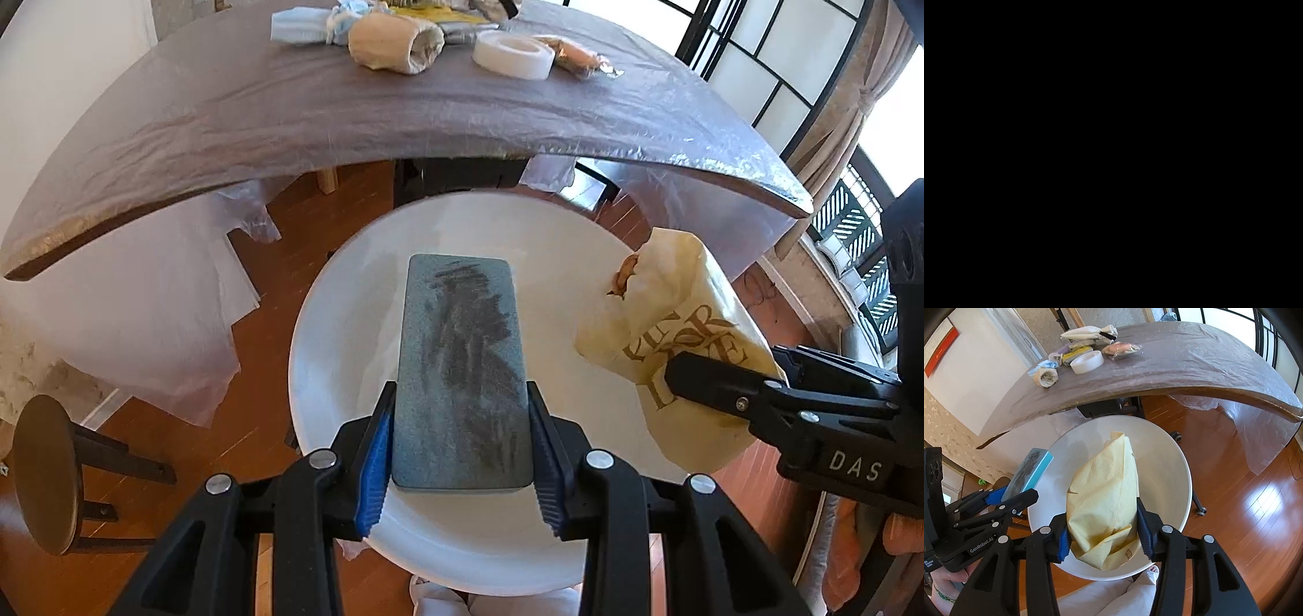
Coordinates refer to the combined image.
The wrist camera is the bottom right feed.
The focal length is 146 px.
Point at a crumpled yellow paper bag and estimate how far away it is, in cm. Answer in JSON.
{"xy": [1104, 497], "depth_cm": 8.9}
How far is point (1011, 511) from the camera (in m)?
0.110
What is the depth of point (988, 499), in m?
0.138
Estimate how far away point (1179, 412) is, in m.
1.119
